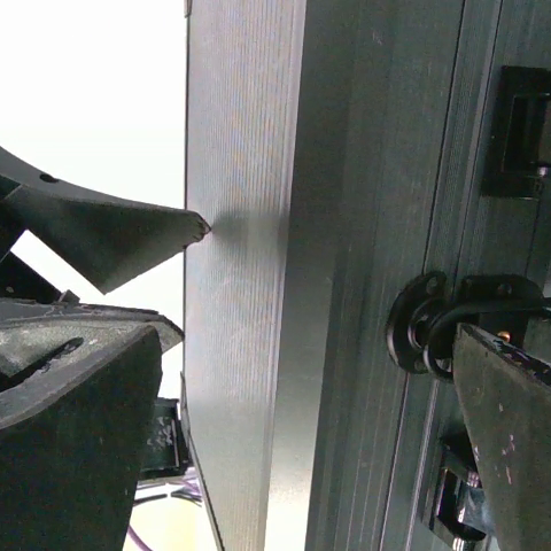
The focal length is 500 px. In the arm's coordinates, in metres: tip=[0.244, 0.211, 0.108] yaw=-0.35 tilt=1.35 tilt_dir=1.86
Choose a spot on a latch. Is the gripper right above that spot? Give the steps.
Latch: pixel (494, 307)
Spot straight below the gripper: (305, 334)
Offset right in the picture ≈ 0.021 m
Offset up in the picture ≈ 0.009 m
Picture right, in the arm's axes = (cos(yaw), sin(yaw)) = (cos(-0.35), sin(-0.35)) = (0.939, -0.343)
Picture up, in the arm's axes = (-sin(yaw), cos(yaw)) = (0.343, 0.939)
Move = offset right × picture right + offset up × picture up = 0.021 × (0.939, -0.343) + 0.009 × (0.343, 0.939) = (0.023, 0.001) m
New position = tip + move = (0.244, 0.211) + (0.023, 0.001) = (0.267, 0.212) m
Length of the move = √(0.023² + 0.001²) = 0.023 m
Lined up (within 0.02 m)? 0.023 ≥ 0.02, so no
